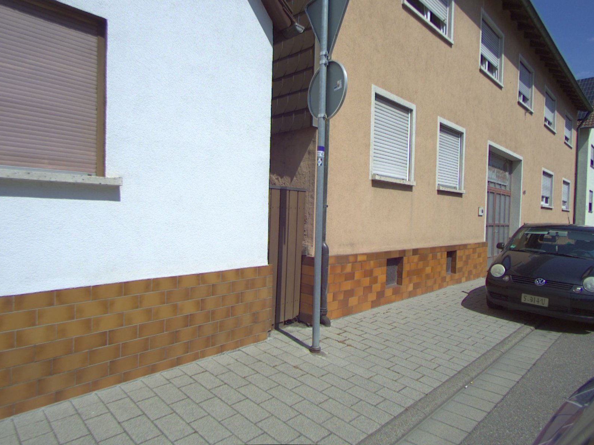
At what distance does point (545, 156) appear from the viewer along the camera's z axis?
14.0 meters

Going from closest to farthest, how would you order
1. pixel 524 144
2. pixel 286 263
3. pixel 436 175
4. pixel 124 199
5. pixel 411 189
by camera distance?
pixel 124 199 < pixel 286 263 < pixel 411 189 < pixel 436 175 < pixel 524 144

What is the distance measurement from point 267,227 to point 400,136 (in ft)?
11.3

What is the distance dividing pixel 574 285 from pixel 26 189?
6.32 meters

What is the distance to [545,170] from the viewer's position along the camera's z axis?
14.3 metres

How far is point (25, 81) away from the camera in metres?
2.53

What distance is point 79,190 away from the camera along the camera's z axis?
274cm

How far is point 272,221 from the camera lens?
443 centimetres

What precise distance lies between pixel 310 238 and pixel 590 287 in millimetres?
3829

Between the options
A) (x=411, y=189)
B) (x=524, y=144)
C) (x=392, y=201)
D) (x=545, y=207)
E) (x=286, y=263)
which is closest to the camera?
(x=286, y=263)

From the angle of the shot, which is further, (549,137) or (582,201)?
(582,201)

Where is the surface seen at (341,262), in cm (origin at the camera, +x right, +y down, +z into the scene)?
(61, 53, 512)

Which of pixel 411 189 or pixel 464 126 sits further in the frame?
pixel 464 126

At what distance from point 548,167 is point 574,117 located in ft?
20.6

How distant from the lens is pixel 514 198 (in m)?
12.2

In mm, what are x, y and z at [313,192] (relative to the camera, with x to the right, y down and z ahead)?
(219, -378, 4846)

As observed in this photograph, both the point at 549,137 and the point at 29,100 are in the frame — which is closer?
the point at 29,100

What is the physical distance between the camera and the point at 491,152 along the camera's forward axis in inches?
414

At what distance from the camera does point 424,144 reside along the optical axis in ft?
23.0

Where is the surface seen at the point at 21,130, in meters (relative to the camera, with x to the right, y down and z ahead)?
(-1.95, -0.63, 2.52)

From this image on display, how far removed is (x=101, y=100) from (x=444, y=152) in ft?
22.4

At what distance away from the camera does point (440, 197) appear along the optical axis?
754cm

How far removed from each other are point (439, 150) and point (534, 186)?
7695 mm
